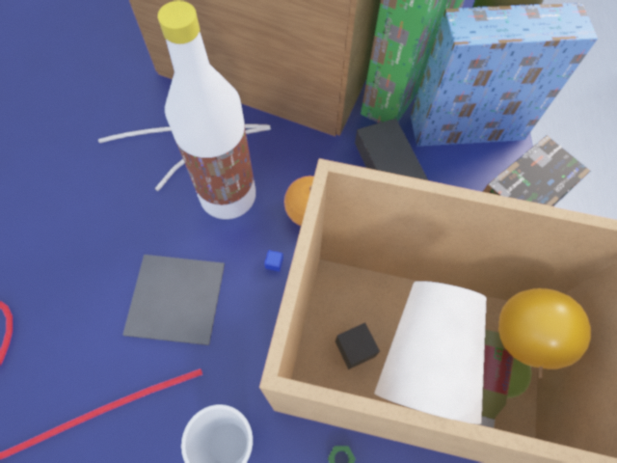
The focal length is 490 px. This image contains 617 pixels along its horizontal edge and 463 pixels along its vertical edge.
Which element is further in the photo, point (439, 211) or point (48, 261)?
point (48, 261)

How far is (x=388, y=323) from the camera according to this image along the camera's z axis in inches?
23.50

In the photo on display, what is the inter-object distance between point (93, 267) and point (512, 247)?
49.5 centimetres

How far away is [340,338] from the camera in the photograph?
55.3 centimetres

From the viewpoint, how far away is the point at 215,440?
0.540 metres

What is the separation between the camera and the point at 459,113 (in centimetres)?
64.1

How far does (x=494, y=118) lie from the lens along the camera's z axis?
65.7 centimetres

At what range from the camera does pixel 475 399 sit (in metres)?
0.363

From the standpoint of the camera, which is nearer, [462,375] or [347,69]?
[462,375]

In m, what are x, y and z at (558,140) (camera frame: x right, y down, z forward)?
(0.889, -0.324, 1.747)

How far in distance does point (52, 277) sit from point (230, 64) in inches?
14.15

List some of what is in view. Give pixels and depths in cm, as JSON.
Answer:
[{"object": "bottle", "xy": [205, 119], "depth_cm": 47.3}, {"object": "block", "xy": [274, 260], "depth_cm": 61.1}, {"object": "cup", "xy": [438, 353], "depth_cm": 36.4}]

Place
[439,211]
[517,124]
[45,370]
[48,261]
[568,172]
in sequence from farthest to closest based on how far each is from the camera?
[517,124]
[48,261]
[45,370]
[568,172]
[439,211]

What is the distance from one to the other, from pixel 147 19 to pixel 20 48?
26.8 cm

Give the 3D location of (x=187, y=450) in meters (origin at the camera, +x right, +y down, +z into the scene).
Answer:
(-0.115, 0.209, 0.468)

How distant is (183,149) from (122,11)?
17.02 inches

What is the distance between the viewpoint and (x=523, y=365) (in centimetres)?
52.3

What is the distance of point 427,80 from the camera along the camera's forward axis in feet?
2.082
